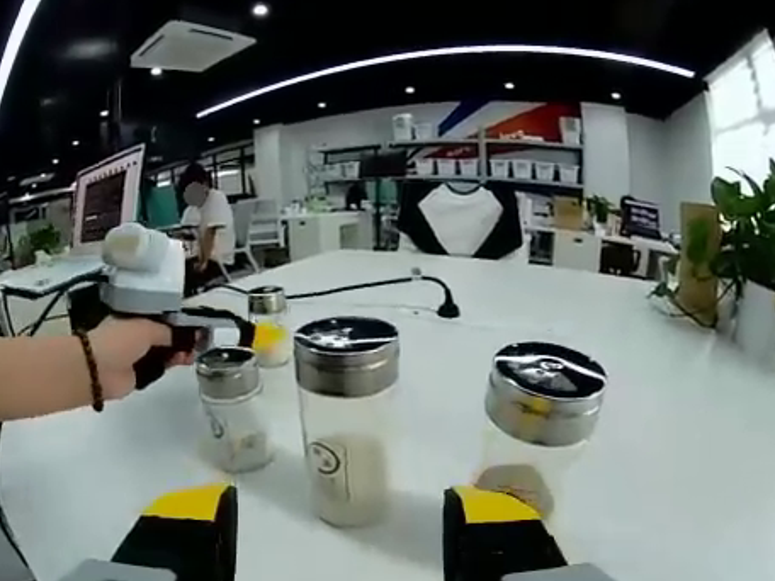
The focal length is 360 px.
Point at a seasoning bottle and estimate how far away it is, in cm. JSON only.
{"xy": [345, 355], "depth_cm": 16.0}
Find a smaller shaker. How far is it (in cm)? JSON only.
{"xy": [228, 372], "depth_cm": 22.2}
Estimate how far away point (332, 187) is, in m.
5.650
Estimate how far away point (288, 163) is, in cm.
588.1
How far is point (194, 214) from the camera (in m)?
2.229
